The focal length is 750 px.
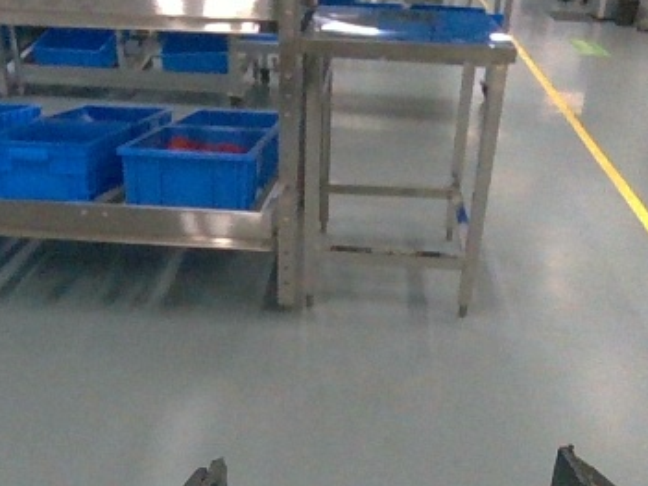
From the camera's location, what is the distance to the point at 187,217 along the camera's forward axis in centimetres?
198.8

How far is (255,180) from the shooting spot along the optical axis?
6.645 ft

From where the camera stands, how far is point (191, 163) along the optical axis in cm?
195.7

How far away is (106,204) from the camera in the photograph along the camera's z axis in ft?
6.57

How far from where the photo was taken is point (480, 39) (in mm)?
2026

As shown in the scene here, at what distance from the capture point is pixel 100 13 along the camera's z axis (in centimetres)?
178.4

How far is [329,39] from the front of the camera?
6.382ft

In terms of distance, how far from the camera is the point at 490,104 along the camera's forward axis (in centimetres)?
198.4
